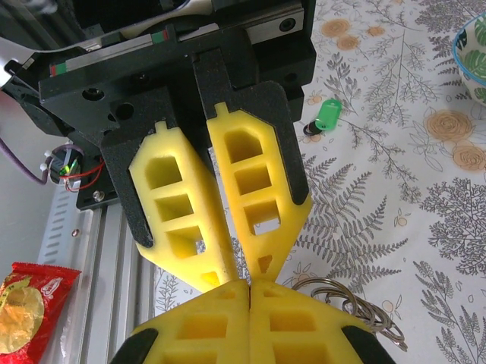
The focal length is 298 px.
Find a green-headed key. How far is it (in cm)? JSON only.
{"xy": [328, 116], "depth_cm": 33.1}
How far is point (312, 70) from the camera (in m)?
0.13
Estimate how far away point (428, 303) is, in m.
0.22
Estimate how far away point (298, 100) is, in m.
0.14
